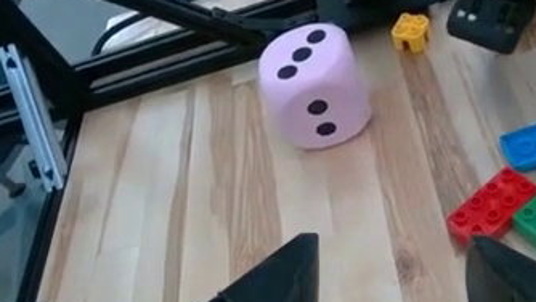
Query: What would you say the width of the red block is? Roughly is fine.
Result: 3 centimeters
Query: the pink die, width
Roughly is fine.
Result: 8 centimeters
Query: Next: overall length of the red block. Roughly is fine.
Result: 7 centimeters
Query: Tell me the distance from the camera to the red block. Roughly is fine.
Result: 37 centimeters
